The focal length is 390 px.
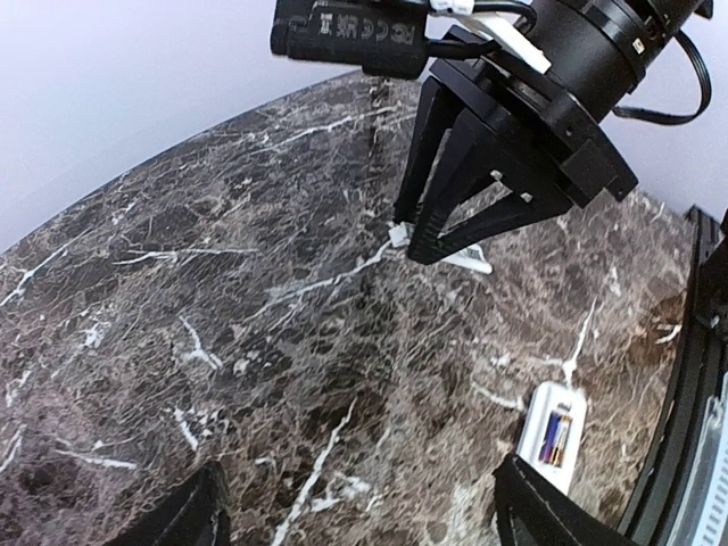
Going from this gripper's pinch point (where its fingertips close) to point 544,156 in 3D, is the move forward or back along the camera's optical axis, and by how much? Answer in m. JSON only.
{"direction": "forward", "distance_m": 0.039}

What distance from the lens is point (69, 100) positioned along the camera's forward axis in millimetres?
392

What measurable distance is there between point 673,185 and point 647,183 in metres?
0.053

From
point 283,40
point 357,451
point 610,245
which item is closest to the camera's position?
point 283,40

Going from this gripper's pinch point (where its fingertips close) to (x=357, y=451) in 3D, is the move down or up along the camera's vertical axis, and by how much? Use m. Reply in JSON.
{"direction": "down", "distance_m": 0.076}

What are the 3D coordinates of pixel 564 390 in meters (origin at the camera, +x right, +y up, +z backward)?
(0.175, -0.096, -0.283)

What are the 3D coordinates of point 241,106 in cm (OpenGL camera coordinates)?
(-19.7, 29.4, -62.1)

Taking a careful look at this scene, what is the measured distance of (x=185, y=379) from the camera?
300 mm

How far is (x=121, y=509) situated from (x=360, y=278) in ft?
0.968

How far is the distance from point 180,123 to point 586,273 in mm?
613

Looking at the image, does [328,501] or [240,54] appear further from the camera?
[240,54]

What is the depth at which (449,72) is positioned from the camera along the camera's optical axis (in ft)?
0.505

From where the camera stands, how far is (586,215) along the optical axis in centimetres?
45.9

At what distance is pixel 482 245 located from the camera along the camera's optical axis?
1.352ft

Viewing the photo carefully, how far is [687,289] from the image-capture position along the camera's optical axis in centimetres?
38.0

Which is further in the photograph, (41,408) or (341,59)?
(41,408)

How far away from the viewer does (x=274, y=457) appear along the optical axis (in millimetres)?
263

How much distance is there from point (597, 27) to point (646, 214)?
0.508m

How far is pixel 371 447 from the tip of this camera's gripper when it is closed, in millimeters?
193

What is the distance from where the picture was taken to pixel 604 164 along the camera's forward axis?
11.8cm

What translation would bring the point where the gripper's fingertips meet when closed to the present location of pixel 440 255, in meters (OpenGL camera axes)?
(0.040, 0.063, -0.095)

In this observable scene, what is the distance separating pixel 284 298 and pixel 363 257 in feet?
0.298

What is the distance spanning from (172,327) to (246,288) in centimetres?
8.0

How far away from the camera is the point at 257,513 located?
0.768ft

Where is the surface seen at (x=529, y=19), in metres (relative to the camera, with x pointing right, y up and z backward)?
(0.070, 0.101, -0.122)

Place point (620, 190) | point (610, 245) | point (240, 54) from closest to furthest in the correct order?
point (620, 190) < point (610, 245) < point (240, 54)

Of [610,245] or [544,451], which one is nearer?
[544,451]
